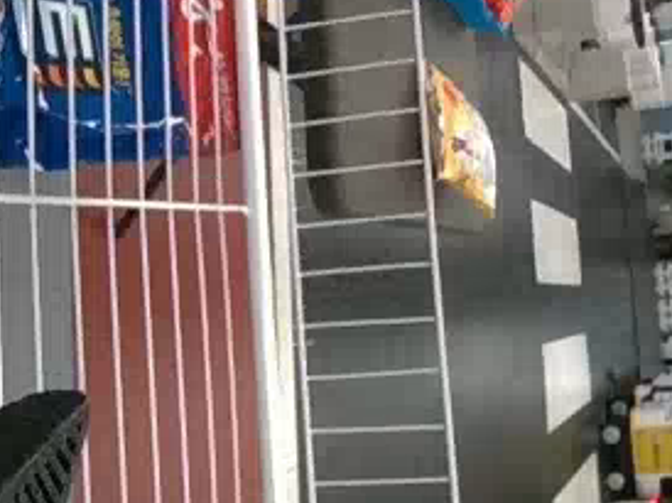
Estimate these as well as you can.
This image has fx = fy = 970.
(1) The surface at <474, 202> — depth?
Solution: 60.1 in
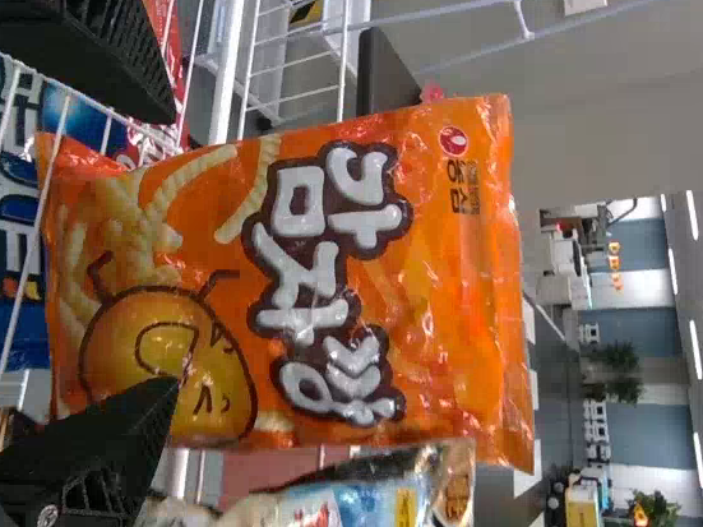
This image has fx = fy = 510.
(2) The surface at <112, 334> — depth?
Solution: 8.5 in
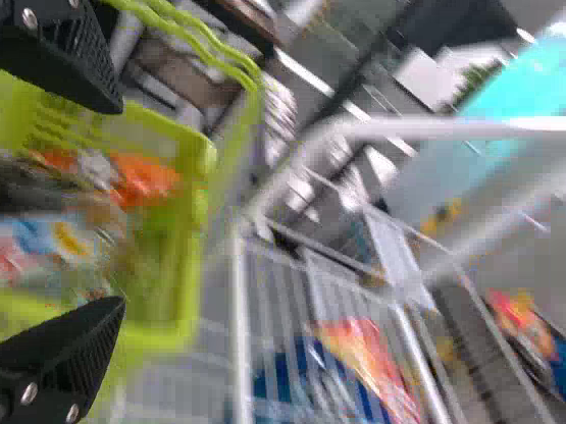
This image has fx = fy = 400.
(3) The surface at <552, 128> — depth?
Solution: 14.9 in
